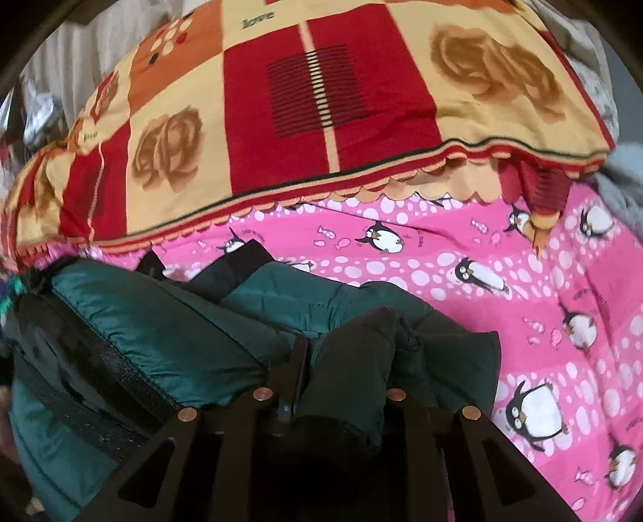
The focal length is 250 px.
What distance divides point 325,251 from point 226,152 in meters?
0.198

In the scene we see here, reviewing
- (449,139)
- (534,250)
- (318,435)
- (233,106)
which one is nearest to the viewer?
(318,435)

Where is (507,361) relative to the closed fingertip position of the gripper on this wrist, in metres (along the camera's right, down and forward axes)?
(0.124, 0.016, 0.001)

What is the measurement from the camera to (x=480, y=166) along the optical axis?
0.218 meters

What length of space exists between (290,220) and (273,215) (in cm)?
2.5

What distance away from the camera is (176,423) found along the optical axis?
5.9 cm

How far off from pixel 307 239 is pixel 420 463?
0.272m

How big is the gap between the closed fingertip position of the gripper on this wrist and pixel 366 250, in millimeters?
162

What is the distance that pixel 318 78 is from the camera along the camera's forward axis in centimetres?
23.5

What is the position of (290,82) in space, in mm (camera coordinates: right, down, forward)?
(-45, -267, 244)

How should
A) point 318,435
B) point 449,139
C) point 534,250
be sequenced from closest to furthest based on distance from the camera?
point 318,435 → point 534,250 → point 449,139

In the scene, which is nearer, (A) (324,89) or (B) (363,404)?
(B) (363,404)

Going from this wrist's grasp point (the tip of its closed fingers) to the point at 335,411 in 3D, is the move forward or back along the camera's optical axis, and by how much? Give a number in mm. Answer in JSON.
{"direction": "back", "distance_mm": 63}

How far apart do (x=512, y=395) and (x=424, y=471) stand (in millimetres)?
118

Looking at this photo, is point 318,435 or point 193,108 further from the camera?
point 193,108

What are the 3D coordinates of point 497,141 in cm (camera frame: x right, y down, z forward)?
(19.4, -16.0, 19.2)

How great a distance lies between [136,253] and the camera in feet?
1.209

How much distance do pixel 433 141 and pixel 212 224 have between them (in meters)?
0.314

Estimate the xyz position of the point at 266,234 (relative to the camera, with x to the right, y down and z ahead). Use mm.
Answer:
(-76, -66, 314)

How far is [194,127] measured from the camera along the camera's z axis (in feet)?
0.933

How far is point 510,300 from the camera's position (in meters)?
0.172

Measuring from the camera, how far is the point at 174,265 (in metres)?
0.316

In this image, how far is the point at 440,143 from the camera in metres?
0.227

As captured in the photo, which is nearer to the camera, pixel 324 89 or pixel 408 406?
pixel 408 406

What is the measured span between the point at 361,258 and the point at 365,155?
12.3 centimetres

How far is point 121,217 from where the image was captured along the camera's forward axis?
1.174ft

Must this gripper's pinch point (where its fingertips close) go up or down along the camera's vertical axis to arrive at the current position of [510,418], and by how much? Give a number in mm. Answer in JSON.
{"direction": "down", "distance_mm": 43}
